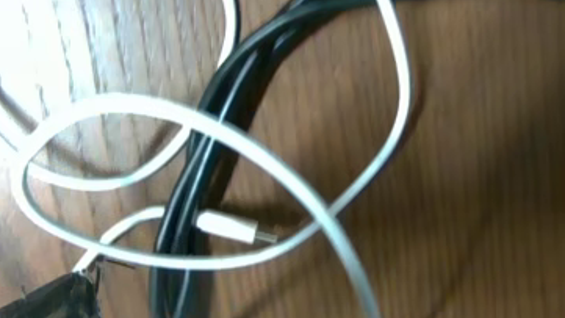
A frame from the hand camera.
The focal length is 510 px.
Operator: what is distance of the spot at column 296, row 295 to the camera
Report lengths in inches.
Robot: 7.0
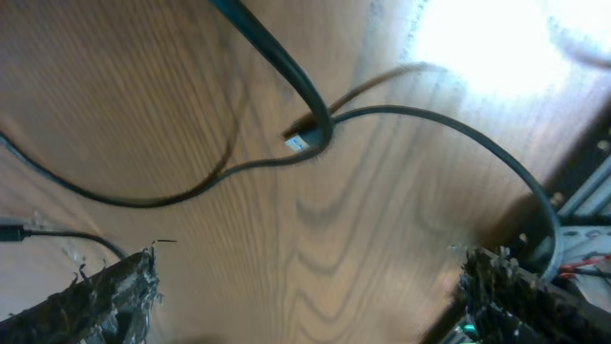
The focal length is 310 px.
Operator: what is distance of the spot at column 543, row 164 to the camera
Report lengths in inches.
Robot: 9.1
